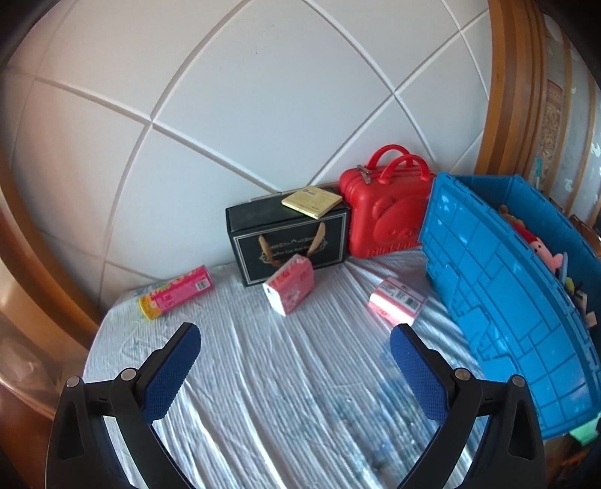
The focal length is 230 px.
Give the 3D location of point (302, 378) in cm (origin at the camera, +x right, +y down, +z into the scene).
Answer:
(1.1, 24.7, 42.9)

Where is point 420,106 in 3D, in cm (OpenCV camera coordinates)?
(37.0, -45.1, 51.1)

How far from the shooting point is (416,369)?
0.263 ft

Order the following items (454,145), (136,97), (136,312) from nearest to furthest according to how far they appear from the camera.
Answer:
(136,97)
(136,312)
(454,145)

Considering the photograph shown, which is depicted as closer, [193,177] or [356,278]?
[193,177]

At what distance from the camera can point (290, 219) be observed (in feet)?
1.644

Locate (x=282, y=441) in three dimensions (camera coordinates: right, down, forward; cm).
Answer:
(-2.7, 34.4, 33.4)

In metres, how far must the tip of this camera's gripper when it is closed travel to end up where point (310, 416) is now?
0.362

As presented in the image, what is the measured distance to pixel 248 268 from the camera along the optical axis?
0.562m

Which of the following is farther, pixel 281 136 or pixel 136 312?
pixel 136 312

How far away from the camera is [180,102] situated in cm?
36.1

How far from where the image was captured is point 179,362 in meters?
0.084

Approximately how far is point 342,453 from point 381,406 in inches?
4.84

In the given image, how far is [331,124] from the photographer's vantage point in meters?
0.503

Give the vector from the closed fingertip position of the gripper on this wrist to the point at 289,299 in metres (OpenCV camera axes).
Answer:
(-0.017, 0.059, 0.382)

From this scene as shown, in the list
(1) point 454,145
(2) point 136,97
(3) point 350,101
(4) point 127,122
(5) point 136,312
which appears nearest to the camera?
(2) point 136,97

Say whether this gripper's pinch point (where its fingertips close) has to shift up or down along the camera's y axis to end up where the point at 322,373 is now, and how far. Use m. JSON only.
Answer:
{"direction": "down", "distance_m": 0.204}

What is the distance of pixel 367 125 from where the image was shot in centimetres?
52.7

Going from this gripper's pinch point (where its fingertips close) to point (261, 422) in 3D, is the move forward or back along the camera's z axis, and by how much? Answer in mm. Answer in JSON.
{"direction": "forward", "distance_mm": 231}

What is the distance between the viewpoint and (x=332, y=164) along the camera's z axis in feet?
1.912

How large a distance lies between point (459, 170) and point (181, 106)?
39.04 inches

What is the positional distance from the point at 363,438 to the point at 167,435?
40.0 centimetres

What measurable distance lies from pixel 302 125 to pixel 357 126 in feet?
0.503

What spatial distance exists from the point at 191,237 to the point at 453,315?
28.52 inches

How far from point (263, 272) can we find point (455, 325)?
51.7 centimetres

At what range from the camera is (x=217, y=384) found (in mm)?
418

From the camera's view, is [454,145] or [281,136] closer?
[281,136]
